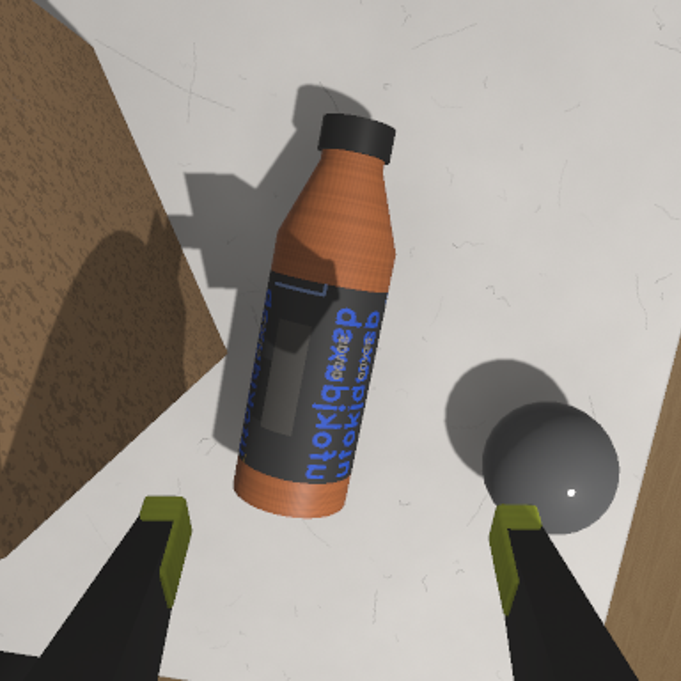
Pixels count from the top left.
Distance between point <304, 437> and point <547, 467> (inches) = 3.8
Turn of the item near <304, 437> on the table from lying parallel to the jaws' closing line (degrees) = 80
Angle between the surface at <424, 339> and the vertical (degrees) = 90
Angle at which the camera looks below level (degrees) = 81
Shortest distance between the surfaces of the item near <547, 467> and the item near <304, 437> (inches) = 2.2
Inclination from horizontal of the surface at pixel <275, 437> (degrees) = 22
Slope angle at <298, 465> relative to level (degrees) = 5
